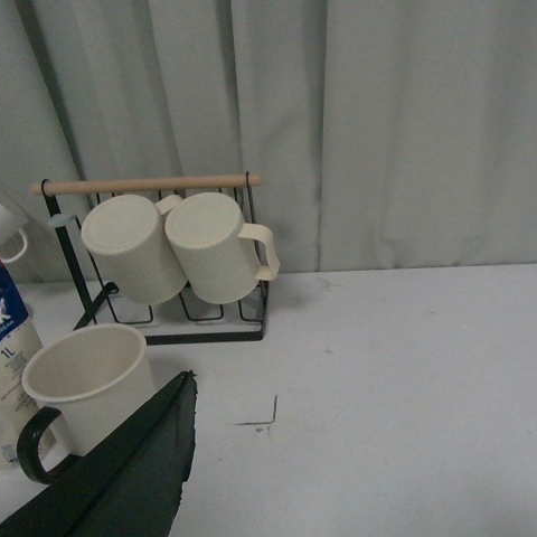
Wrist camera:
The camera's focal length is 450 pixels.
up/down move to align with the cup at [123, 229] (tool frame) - 104 mm down
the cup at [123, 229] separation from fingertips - 378 mm
